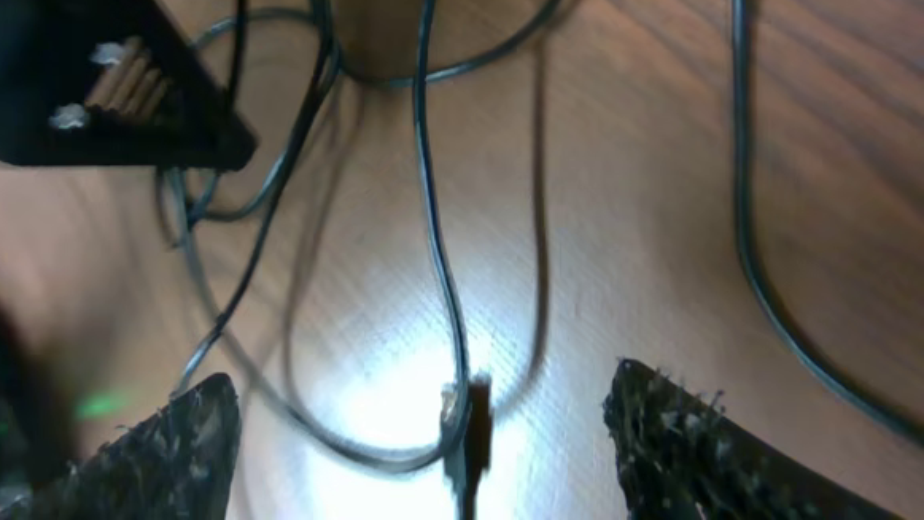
Operator: The gripper must shift which way to line up with the black plug @ (x=466, y=461), left or right?
Robot: Right
Operator: would 19 cm of forward travel leave the gripper short of the black plug @ (x=466, y=461)
True or false?
Robot: False
